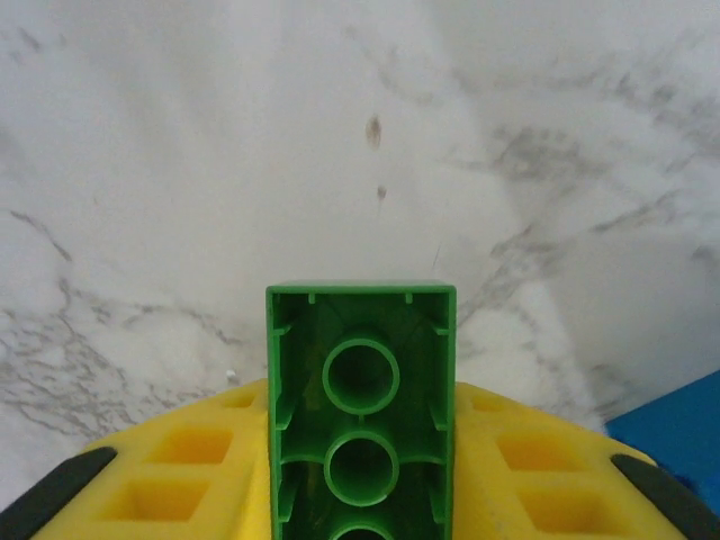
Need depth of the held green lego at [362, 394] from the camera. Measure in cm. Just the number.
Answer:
8.6
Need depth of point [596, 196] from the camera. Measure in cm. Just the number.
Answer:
11.6
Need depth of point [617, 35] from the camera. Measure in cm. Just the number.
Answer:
11.7
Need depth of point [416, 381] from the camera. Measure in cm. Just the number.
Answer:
8.9
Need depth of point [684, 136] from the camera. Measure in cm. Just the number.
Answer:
11.7
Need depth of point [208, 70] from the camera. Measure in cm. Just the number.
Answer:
11.5
